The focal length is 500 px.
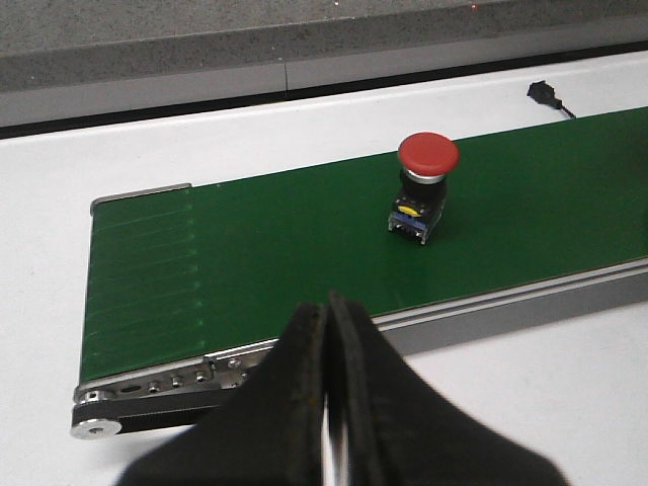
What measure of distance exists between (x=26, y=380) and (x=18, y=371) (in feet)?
0.035

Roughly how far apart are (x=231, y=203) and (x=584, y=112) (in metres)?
0.422

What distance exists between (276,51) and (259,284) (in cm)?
29.6

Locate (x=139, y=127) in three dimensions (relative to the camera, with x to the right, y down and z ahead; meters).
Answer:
(-0.209, -0.105, 0.562)

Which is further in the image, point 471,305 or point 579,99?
point 579,99

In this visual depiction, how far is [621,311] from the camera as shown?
405 millimetres

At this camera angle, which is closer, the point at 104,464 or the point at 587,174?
the point at 104,464

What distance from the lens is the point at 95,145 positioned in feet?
1.781

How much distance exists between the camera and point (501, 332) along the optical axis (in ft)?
1.301

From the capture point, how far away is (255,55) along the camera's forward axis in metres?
0.535

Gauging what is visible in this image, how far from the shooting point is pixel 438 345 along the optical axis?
1.274ft

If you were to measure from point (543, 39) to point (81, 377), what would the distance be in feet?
1.962

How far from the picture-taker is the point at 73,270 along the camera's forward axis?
1.433ft

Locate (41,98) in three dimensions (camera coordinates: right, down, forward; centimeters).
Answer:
(-30.2, -13.0, 53.2)

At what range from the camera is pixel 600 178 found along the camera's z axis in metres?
0.402

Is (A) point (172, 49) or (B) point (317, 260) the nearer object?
(B) point (317, 260)

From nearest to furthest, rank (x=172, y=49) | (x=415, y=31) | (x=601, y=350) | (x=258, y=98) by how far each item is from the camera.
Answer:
(x=601, y=350) → (x=172, y=49) → (x=415, y=31) → (x=258, y=98)

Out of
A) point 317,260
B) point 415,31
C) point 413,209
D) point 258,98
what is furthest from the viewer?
point 258,98

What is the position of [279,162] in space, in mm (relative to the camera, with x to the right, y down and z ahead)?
(-47, -61, 524)

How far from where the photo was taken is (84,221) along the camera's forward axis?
47.5 cm

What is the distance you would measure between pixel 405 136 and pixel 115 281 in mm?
337

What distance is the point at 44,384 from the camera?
14.60 inches

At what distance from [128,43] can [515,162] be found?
0.386 meters
